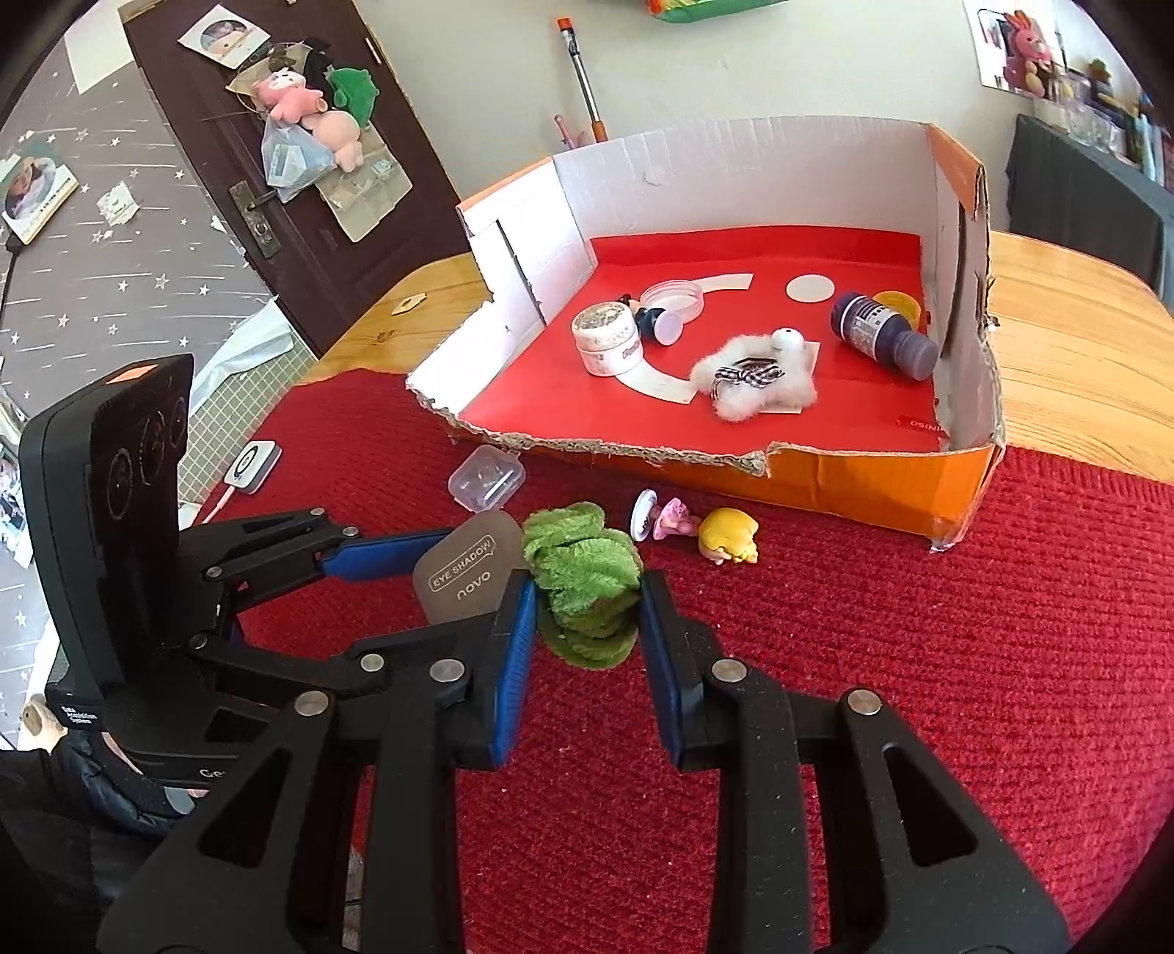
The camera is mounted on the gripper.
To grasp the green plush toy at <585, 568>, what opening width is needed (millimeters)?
24 millimeters
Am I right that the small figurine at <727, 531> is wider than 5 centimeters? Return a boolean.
False
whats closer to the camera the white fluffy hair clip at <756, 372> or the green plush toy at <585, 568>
The green plush toy
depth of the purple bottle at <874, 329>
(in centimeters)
17.4 centimeters
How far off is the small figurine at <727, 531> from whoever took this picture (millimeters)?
153 millimeters
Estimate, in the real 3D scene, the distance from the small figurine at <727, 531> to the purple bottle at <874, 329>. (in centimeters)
12.4 centimeters
